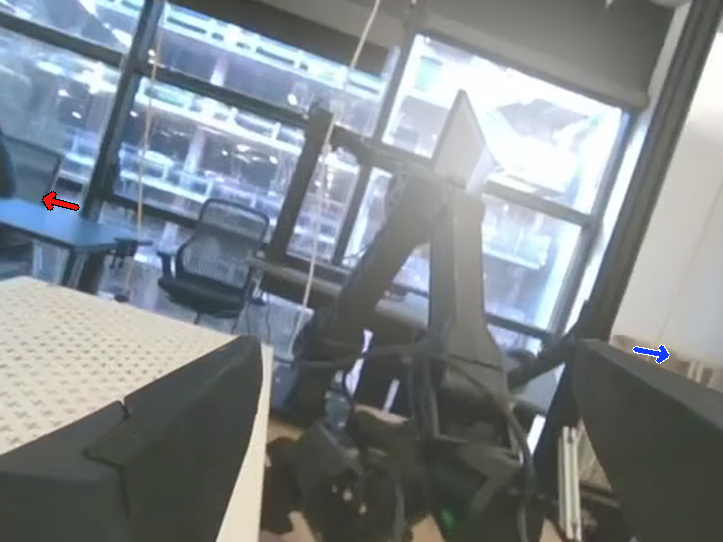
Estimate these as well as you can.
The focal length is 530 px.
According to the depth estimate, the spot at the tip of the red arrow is 9.7 feet from the camera.
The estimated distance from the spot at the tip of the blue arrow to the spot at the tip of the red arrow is 12.5 feet.
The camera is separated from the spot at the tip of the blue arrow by 10.8 feet.
